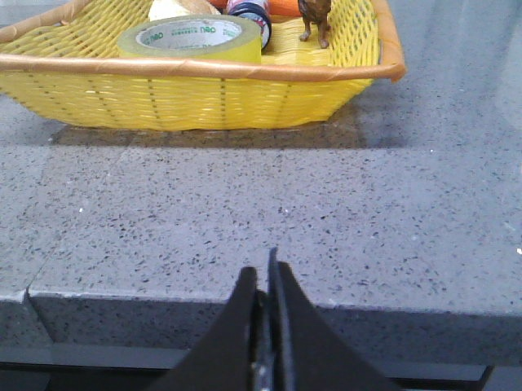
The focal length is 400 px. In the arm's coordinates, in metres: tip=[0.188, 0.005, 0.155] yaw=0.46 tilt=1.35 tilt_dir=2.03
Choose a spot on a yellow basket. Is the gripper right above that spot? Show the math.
Yellow basket: at (203, 94)
Spot straight below the gripper: (275, 389)
Gap right in the image ≈ -0.039 m
Gap up in the image ≈ 0.177 m
Image right, in the arm's axes = (cos(yaw), sin(yaw)) = (cos(0.46), sin(0.46)) = (0.896, 0.444)
Image up, in the arm's axes = (-sin(yaw), cos(yaw)) = (-0.444, 0.896)
Move = gap right × image right + gap up × image up = -0.039 × (0.896, 0.444) + 0.177 × (-0.444, 0.896) = (-0.114, 0.141) m
Goal = tip + move = (0.188, 0.005) + (-0.114, 0.141) = (0.074, 0.146) m
Length of the move = √((-0.114)² + 0.141²) = 0.181 m
Lined up (within 0.02 m)? 0.181 ≥ 0.02, so no
